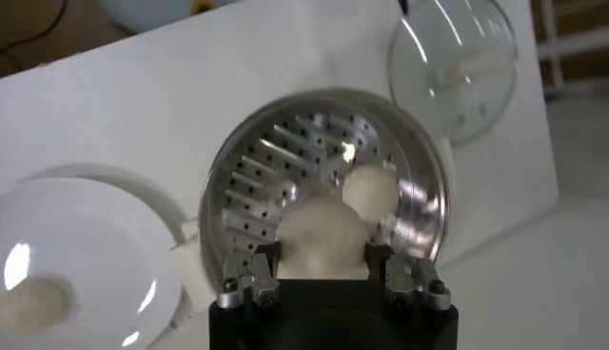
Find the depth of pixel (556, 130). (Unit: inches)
approximately 42.8 inches
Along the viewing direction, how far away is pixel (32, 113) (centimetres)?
approximately 44.1 centimetres
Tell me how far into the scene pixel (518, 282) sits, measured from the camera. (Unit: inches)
approximately 21.8 inches
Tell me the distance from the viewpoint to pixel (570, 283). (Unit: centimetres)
approximately 51.4 centimetres
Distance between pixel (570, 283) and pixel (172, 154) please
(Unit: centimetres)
approximately 68.7 centimetres
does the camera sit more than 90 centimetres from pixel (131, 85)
no
